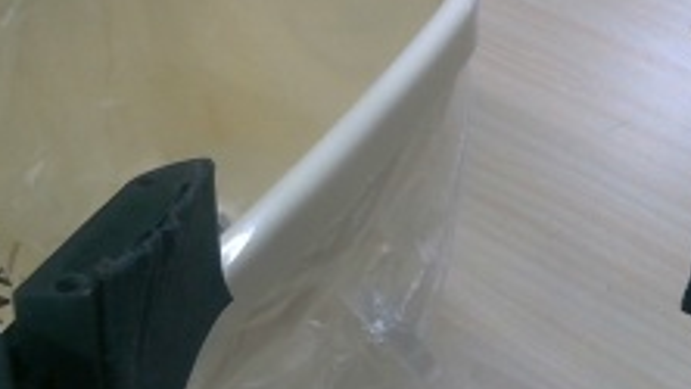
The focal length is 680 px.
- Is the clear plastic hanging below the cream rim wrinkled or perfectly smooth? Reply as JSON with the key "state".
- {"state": "wrinkled"}
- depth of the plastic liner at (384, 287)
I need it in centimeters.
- It's roughly 18.6 centimeters from the lens.
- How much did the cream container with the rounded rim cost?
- Can't tell from the photo.
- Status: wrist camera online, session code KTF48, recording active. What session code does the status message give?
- KTF48
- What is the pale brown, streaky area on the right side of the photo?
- A wood-grain surface
